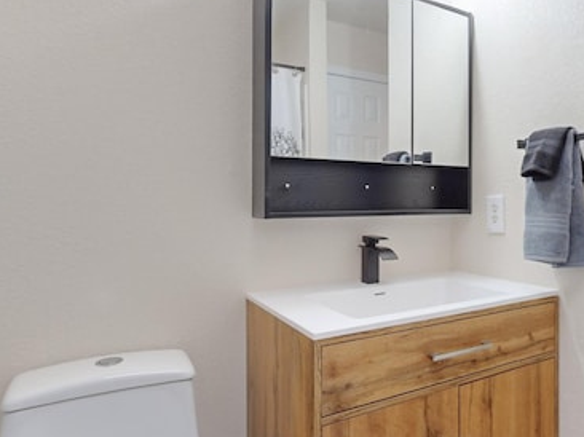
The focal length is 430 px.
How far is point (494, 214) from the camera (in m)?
1.613
